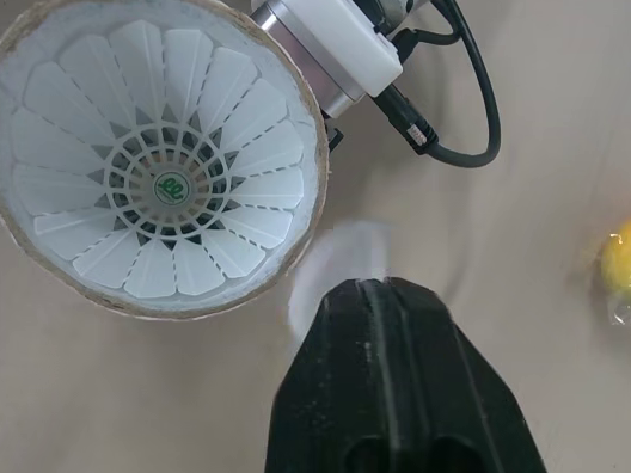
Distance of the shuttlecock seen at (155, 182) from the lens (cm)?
roughly 12.1 centimetres
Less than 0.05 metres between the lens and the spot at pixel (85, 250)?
nope
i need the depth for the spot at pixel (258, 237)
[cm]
roughly 11.5 centimetres
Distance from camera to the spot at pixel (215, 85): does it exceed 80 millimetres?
yep
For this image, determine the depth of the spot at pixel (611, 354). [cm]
roughly 33.5 centimetres
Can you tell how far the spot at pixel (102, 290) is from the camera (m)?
roughly 0.107 metres
